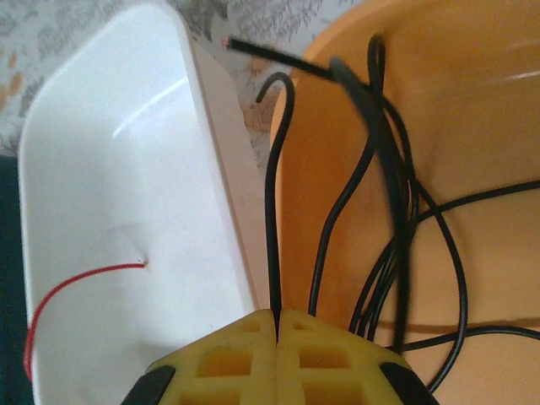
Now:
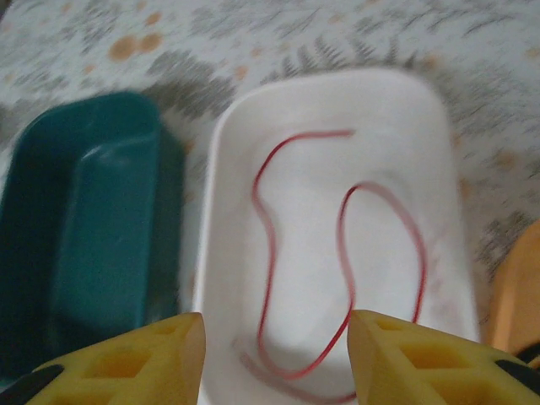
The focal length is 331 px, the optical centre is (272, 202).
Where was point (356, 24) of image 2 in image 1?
out of view
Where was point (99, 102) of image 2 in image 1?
out of view
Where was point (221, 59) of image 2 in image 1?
hidden
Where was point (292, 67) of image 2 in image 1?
hidden
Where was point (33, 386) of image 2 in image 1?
on the gripper
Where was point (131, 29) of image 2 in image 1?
[0, 78]
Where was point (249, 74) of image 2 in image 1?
hidden
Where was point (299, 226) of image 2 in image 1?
[154, 210]
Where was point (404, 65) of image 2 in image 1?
out of view
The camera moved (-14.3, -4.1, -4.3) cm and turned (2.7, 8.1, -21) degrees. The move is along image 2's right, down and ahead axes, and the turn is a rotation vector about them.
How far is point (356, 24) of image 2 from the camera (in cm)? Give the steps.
Same point in image 1: out of view, so can't triangulate
Estimated depth ≈ 32.6 cm
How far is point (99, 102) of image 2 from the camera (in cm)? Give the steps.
Same point in image 1: out of view, so can't triangulate
Estimated depth ≈ 30.4 cm
